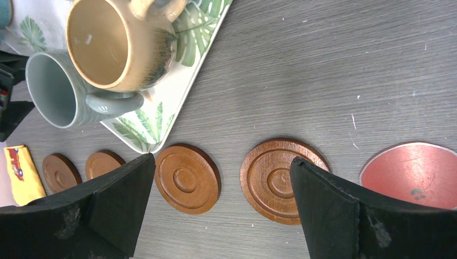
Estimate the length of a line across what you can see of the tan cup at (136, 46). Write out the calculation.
Actual size ≈ 10.7 cm
Edge pixels: (68, 46), (175, 46)
Size in the image = 175 - 68 = 107 px
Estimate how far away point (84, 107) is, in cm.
26.8
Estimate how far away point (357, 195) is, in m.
0.08
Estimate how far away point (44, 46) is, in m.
0.38
